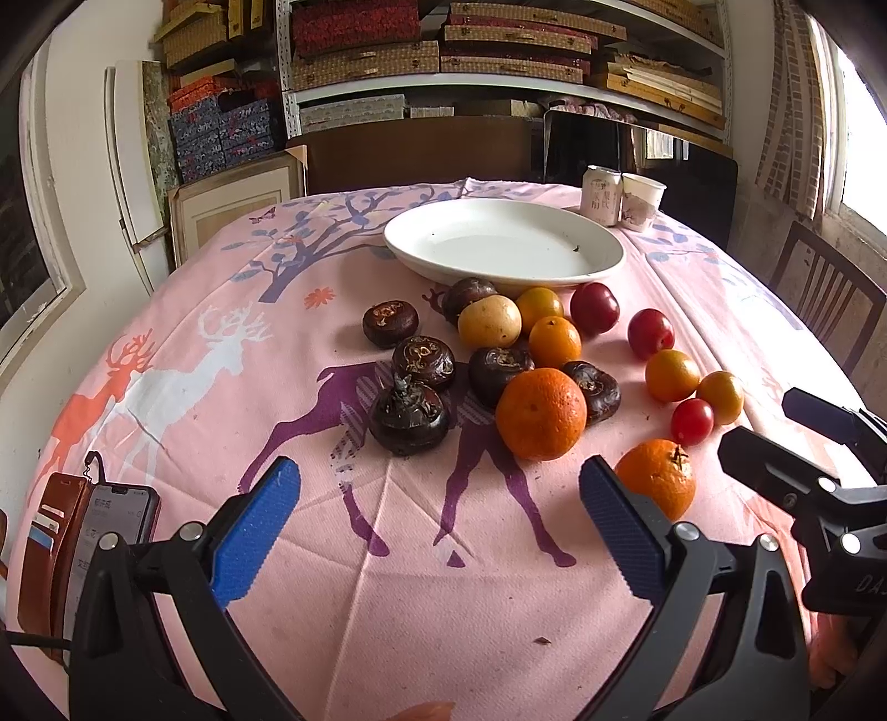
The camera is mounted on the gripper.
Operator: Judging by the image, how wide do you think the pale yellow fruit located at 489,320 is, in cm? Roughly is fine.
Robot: 4 centimetres
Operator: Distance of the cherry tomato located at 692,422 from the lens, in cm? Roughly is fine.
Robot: 16 centimetres
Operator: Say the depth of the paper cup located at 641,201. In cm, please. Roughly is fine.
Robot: 40 centimetres
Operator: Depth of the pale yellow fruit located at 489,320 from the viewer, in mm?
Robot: 211 millimetres
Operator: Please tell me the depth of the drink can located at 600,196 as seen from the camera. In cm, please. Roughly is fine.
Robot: 42 centimetres
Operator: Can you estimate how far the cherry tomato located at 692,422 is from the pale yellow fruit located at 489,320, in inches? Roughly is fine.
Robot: 6 inches
